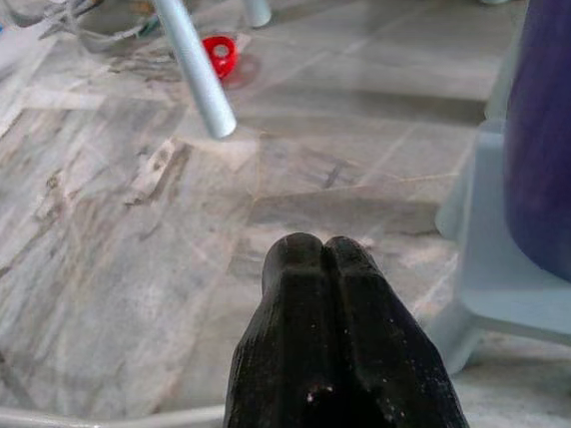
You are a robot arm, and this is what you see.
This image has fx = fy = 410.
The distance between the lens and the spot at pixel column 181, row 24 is 78.6 centimetres.
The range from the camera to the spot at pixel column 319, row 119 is 98.6 centimetres.
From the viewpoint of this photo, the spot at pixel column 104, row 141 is 113.3 centimetres away.
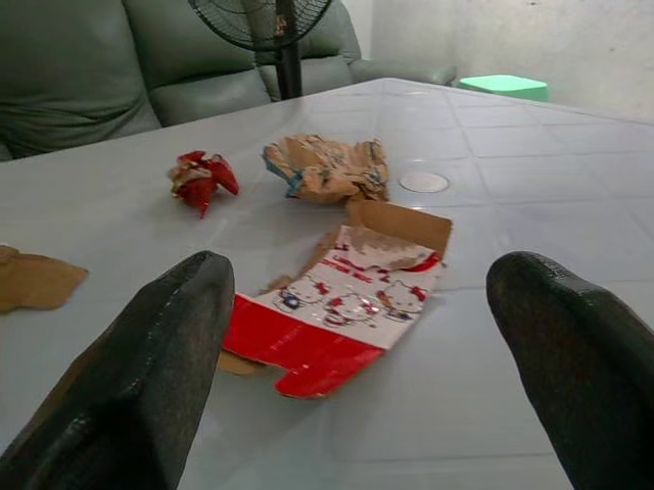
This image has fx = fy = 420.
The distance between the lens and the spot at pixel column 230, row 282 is 10.0 centimetres.
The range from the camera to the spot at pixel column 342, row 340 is 21.4 centimetres.
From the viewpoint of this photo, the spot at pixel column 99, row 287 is 26.7 centimetres away.
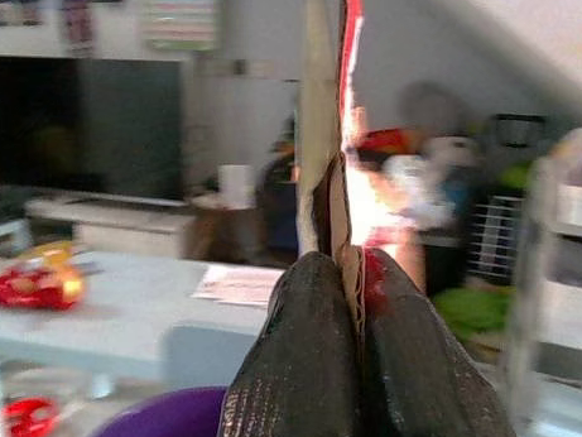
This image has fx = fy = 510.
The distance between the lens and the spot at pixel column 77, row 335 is 97.3 centimetres.
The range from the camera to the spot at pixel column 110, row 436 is 53.1 centimetres.
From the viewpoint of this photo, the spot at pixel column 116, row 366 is 91.3 centimetres away.
